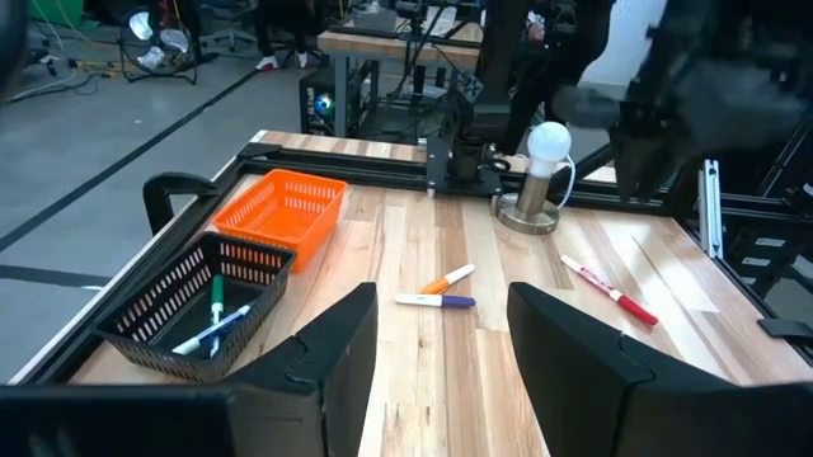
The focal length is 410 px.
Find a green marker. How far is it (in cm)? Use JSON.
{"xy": [219, 278], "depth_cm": 45.4}
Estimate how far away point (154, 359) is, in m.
0.336
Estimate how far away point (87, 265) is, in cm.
167.5
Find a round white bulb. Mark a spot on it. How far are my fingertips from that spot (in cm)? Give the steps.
Where the fingertips would meet: pixel (447, 304), depth: about 11.0 cm
Round white bulb: pixel (549, 139), depth: about 55.3 cm
Forward = object depth - fingertip depth = 55.3 - 11.0 = 44.3 cm
Right of the fingertips: about 17.9 cm
Down from the fingertips: about -14.5 cm
Distance = sqrt(forward^2 + right^2 + down^2) = sqrt(44.3^2 + 17.9^2 + (-14.5)^2) = 49.9 cm
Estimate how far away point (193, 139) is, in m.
2.766
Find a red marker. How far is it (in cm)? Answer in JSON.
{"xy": [625, 302], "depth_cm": 48.5}
